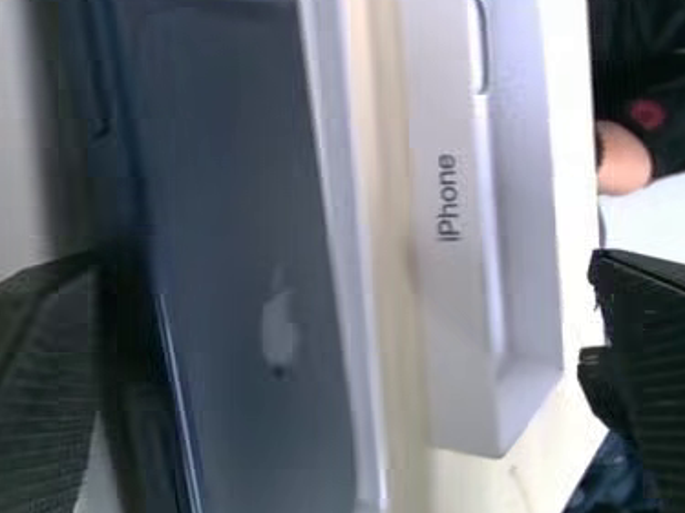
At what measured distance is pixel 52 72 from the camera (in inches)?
4.06

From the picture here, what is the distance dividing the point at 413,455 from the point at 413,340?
0.038m

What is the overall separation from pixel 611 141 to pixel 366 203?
76.3 cm

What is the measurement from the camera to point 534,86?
0.291 meters

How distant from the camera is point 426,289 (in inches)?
9.52

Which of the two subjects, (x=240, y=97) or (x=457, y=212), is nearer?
(x=240, y=97)

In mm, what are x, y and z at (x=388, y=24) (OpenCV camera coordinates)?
(13, -69, 212)

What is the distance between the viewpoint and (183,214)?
95 mm

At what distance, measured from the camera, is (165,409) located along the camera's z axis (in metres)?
0.093

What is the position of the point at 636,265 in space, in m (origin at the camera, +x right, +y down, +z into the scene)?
(0.037, 0.001, 0.094)

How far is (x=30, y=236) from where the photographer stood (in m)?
0.100

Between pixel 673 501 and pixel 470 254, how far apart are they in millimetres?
158

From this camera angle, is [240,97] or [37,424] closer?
[37,424]

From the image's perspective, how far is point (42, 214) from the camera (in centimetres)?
10.2

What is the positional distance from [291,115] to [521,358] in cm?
21.9

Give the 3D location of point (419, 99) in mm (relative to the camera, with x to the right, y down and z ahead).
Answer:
(24, -50, 228)

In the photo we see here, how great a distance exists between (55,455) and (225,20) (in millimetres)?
66

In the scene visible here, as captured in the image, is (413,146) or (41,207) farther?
(413,146)

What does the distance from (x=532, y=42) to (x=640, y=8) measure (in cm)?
69.9

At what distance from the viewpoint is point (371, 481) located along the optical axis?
21.3 cm

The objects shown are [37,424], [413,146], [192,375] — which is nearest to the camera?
[37,424]

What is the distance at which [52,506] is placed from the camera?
0.074 meters

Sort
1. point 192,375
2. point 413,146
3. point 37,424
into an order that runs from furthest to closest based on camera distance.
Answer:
point 413,146, point 192,375, point 37,424
